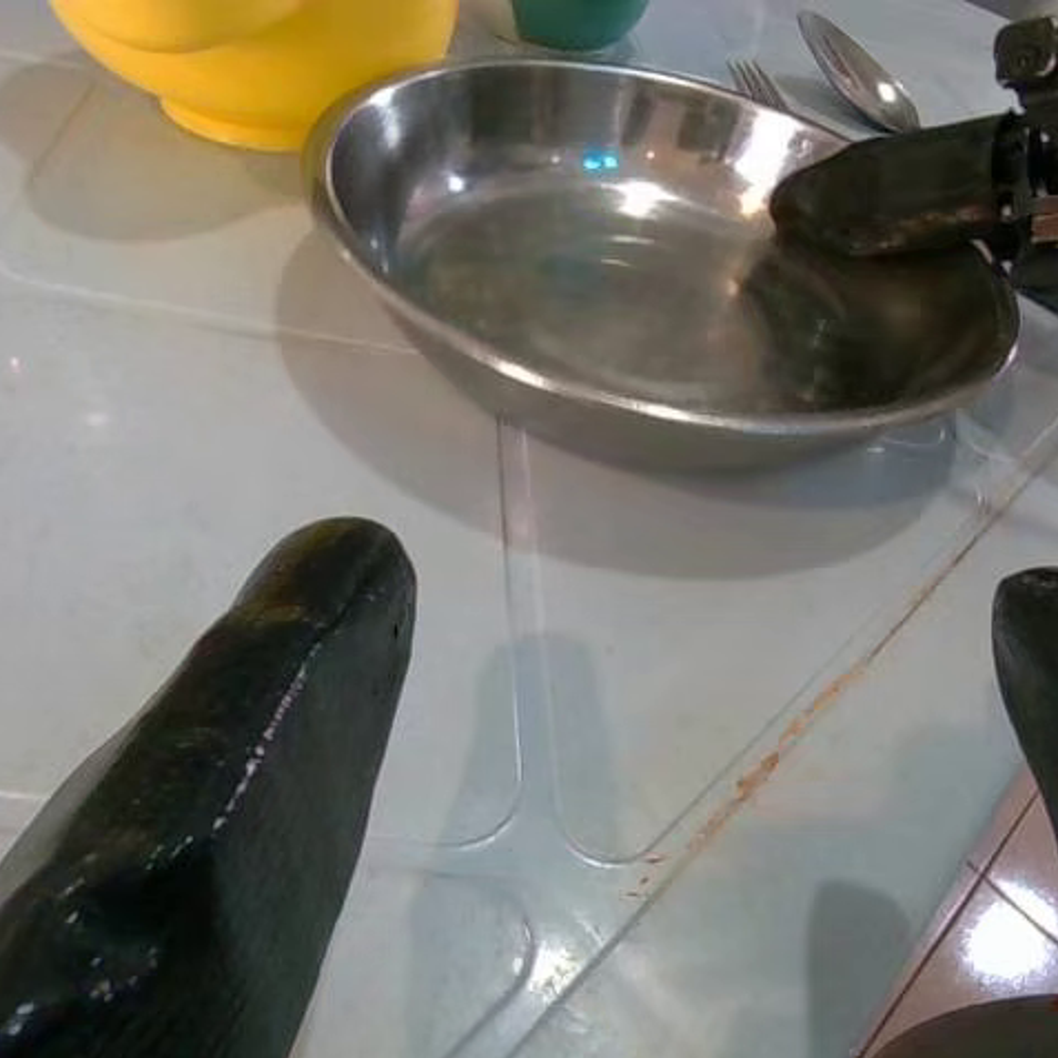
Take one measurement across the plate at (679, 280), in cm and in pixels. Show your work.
Real span ≈ 14.8 cm
Opposite edges: (324, 144), (976, 395)
Span in pixels = √((976 − 324)² + (395 − 144)²) = 699 px
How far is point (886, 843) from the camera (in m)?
0.137
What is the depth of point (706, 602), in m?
0.163
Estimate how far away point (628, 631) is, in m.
0.155
